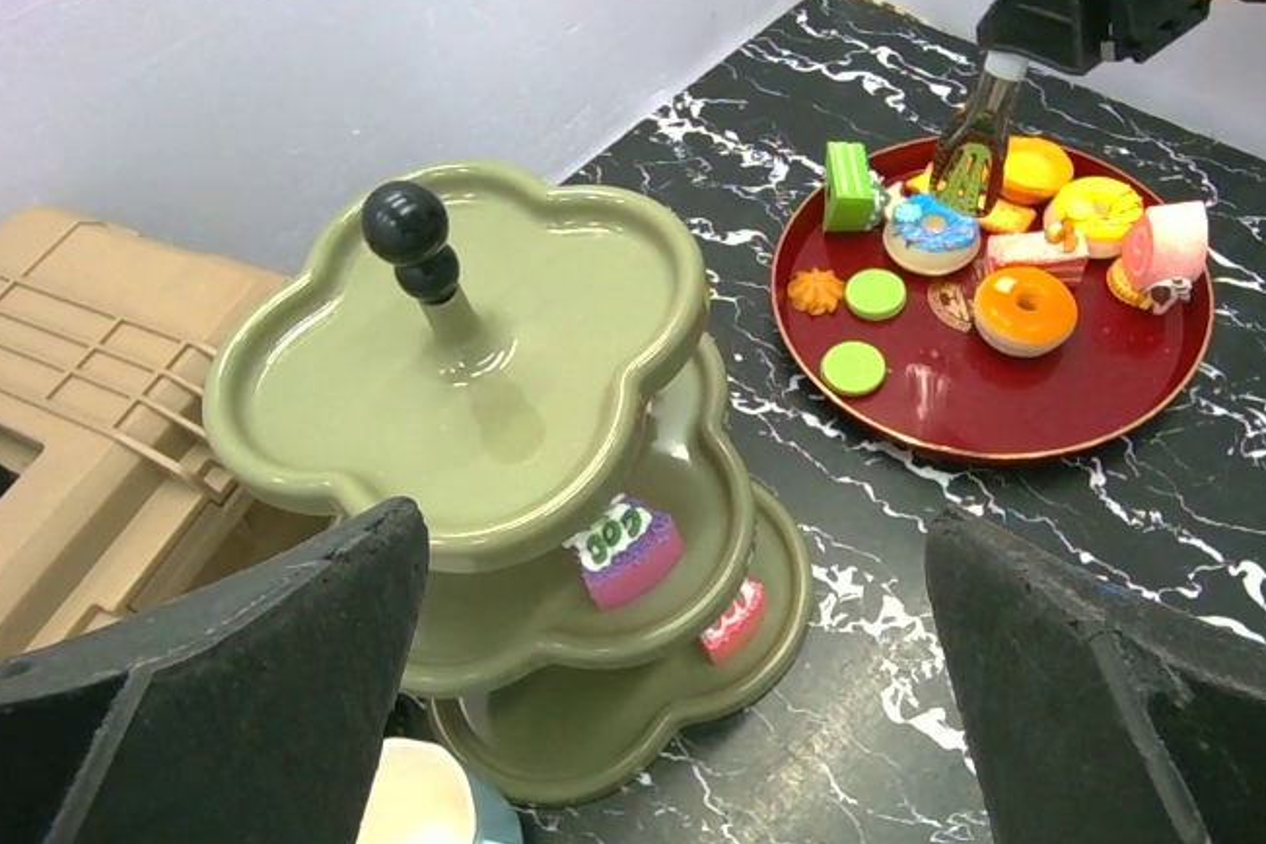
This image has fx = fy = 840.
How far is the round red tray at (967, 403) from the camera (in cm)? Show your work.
Actual span ~ 28.2 cm
Edge pixels: (774, 300), (1181, 390)
Span in pixels = sqrt((1181 - 774)**2 + (390 - 300)**2) = 417 px
Depth = focal length * actual span / span in pixels = 840 * 28.2 / 417 = 56.8 cm
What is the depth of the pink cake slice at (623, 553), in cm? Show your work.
Actual span ~ 4.7 cm
Edge pixels: (585, 586), (666, 516)
Span in pixels = sqrt((666 - 585)**2 + (586 - 516)**2) = 107 px
Depth = focal length * actual span / span in pixels = 840 * 4.7 / 107 = 36.9 cm
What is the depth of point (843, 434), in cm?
57.8
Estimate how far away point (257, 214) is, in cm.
61.0
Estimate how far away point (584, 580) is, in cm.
37.4
